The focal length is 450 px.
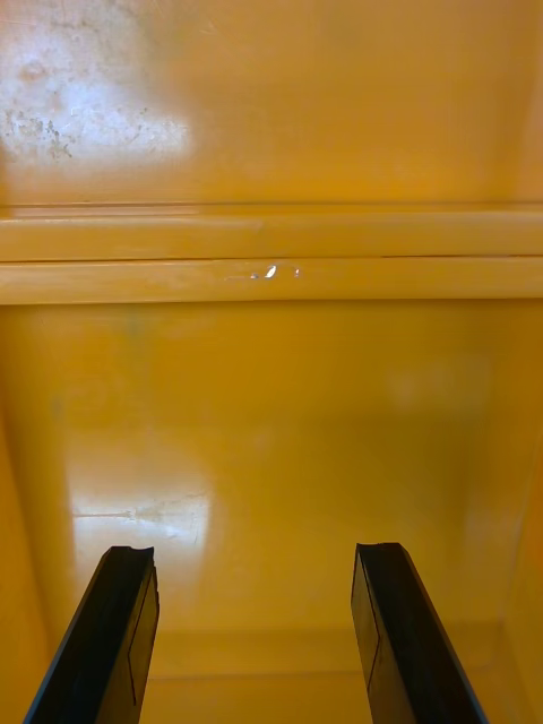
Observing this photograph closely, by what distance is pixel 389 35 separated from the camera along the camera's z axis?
0.19 m

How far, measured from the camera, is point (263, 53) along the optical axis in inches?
7.64

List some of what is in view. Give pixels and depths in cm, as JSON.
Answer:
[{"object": "yellow bin", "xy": [273, 396], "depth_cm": 24.2}]

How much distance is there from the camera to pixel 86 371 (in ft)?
0.78

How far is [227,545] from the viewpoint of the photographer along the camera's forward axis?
270 millimetres

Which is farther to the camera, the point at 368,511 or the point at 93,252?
the point at 368,511

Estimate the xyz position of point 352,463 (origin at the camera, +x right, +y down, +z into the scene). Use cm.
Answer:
(5.2, 6.4, 25.4)

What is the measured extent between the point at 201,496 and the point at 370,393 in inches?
4.48

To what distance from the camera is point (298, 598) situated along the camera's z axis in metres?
0.28

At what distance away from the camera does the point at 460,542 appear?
27.1 centimetres

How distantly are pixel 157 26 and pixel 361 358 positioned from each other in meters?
0.18

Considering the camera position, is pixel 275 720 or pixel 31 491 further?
pixel 275 720

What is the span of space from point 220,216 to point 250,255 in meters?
0.02

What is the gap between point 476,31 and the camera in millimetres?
193

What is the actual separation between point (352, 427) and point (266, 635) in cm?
15.8

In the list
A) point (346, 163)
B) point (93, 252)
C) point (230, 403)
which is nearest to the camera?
point (93, 252)

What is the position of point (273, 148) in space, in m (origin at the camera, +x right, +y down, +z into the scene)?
(0.006, -0.094, 0.206)

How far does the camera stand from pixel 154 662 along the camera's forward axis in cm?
29.6
